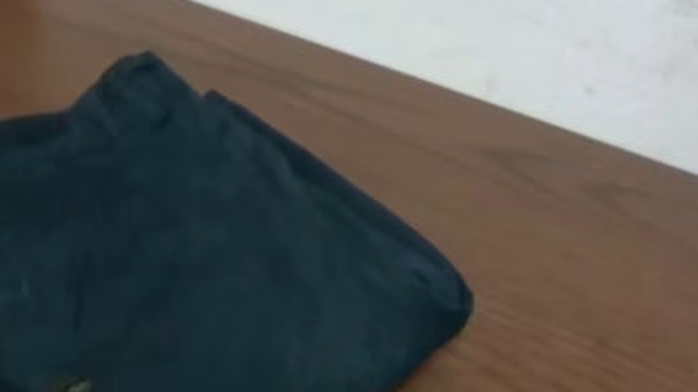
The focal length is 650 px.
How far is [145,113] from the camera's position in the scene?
391 millimetres

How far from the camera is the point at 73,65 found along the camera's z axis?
512 millimetres

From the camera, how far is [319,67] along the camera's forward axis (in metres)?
0.602

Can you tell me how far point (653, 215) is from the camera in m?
0.500

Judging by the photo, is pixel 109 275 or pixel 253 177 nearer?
pixel 109 275

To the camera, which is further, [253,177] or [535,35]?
[535,35]

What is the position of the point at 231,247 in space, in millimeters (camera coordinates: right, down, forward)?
(-55, 24, 315)

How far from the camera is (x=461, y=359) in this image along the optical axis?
33.7 centimetres

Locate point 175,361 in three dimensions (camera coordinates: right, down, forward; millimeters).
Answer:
(-66, 63, 258)

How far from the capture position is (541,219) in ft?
1.526

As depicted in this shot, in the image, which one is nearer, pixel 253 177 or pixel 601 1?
pixel 253 177

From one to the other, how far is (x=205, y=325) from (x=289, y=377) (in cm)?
4.3

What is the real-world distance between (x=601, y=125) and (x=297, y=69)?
0.938 feet

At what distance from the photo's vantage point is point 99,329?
0.891 feet

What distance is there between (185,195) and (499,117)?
345mm

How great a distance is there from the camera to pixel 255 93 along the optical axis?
53.5 centimetres

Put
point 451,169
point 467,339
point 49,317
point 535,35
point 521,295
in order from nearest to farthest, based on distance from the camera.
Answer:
point 49,317 < point 467,339 < point 521,295 < point 451,169 < point 535,35

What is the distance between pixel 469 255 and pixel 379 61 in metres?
0.286

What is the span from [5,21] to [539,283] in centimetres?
47.1

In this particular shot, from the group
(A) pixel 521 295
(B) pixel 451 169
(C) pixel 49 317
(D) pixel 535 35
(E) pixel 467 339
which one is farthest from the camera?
(D) pixel 535 35

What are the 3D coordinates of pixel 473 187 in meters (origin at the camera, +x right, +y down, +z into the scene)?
(0.093, -0.007, 0.480)

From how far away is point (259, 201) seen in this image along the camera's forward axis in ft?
1.126

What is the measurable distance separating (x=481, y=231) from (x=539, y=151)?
0.151m
